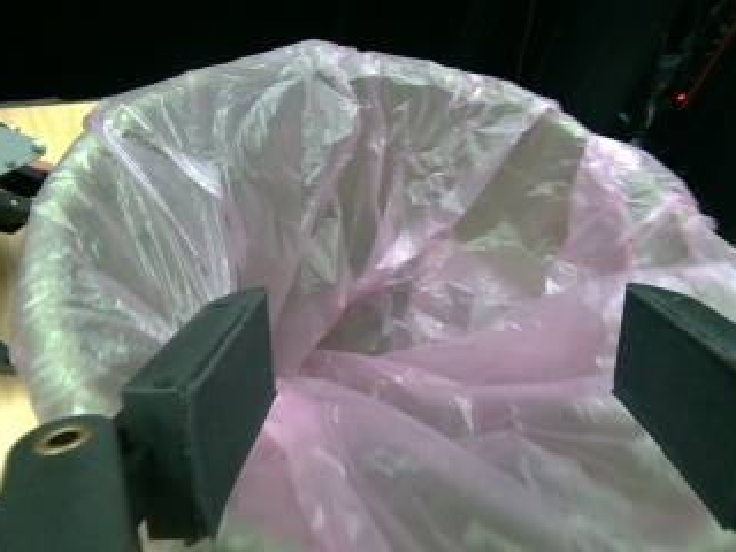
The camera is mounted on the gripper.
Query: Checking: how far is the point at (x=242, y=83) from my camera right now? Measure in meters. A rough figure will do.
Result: 0.18 meters from the camera.
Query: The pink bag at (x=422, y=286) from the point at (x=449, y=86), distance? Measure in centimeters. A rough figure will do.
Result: Around 9 centimeters, point to point.
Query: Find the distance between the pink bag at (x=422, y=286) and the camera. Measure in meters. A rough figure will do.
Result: 0.24 meters from the camera.
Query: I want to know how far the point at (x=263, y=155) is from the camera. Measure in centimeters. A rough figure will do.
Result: Somewhere near 18 centimeters.
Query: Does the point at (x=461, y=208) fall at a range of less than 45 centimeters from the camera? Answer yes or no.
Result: Yes
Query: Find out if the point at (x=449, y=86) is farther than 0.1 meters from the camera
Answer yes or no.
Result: Yes
